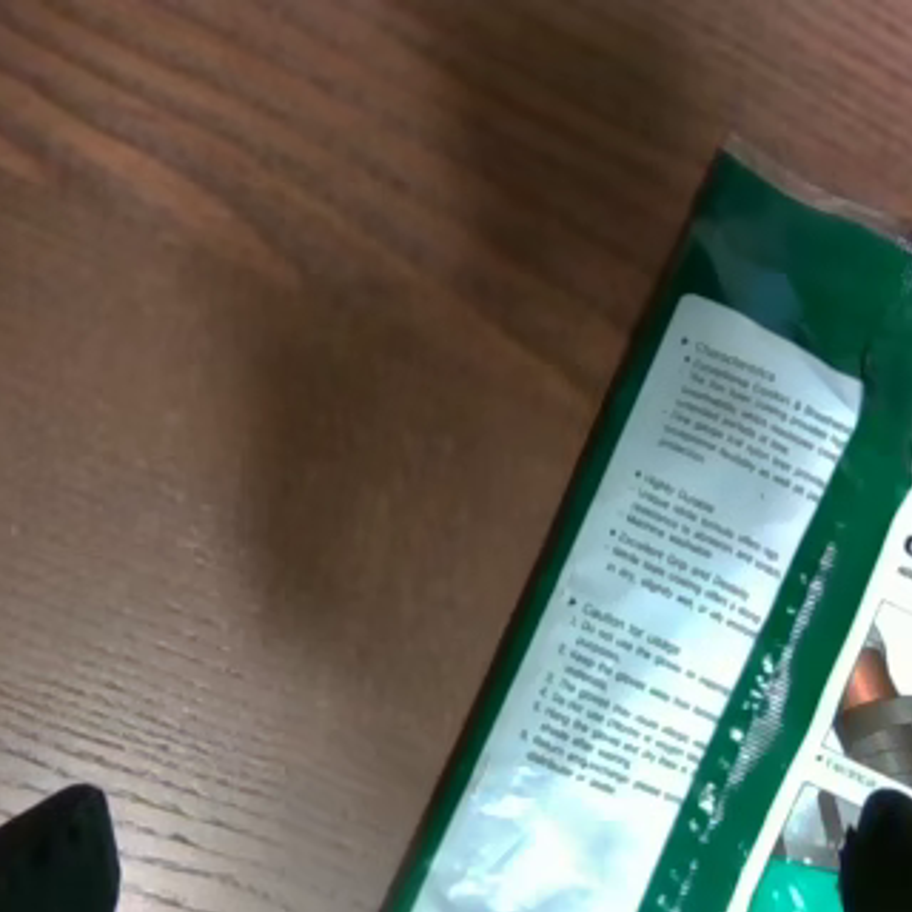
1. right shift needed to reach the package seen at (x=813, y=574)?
yes
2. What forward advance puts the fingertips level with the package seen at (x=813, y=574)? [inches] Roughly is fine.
5 inches
